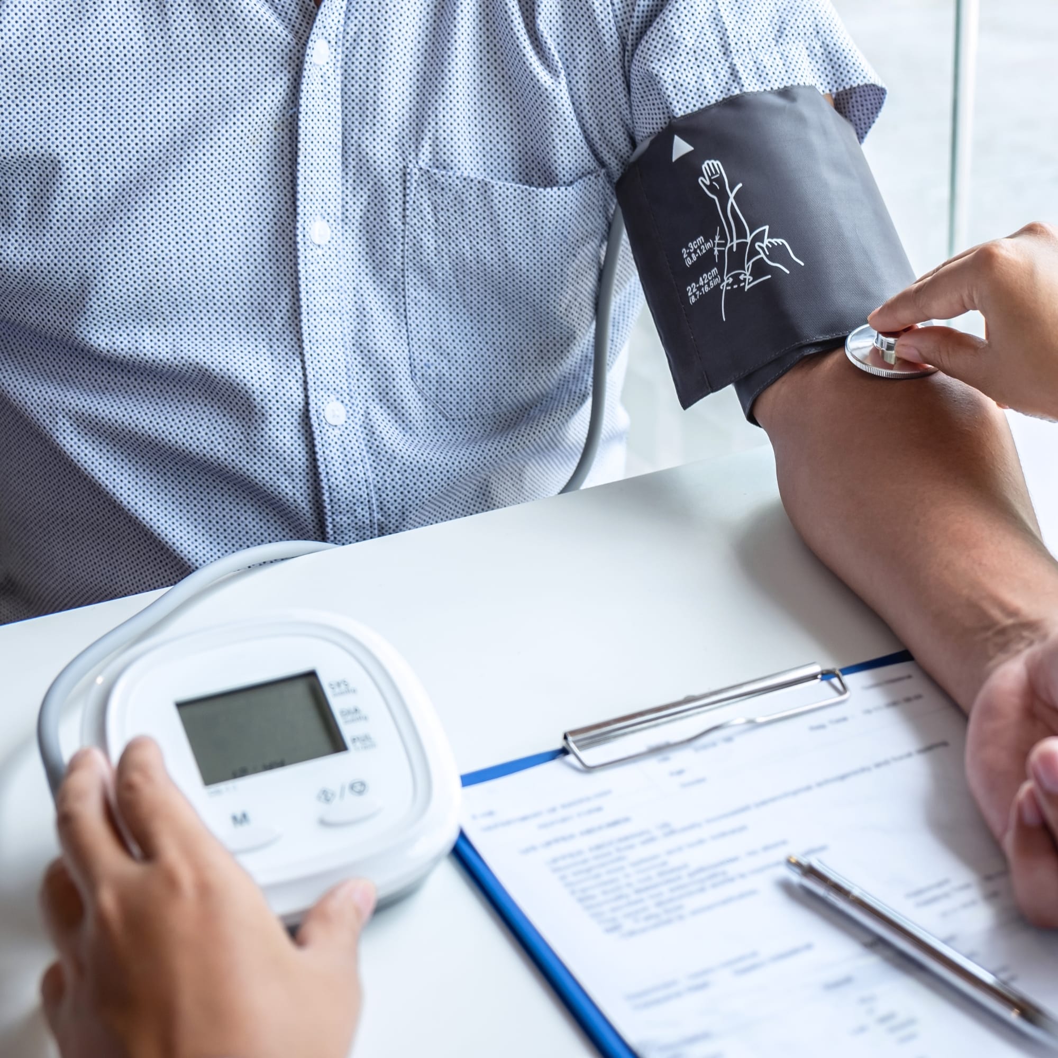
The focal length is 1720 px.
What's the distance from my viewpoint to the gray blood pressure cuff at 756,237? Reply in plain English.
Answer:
It's roughly 0.798 m from the lens.
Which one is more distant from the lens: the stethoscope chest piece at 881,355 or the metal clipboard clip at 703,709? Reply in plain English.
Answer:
The stethoscope chest piece lies farther out.
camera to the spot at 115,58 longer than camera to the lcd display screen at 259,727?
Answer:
Yes.
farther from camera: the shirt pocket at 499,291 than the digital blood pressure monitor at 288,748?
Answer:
Yes.
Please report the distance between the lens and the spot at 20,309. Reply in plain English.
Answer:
It's roughly 0.870 m from the lens.
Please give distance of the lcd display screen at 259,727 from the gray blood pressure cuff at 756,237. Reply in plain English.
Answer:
Roughly 0.348 m in a straight line.
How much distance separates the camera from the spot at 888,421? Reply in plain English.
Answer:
Approximately 0.747 m.
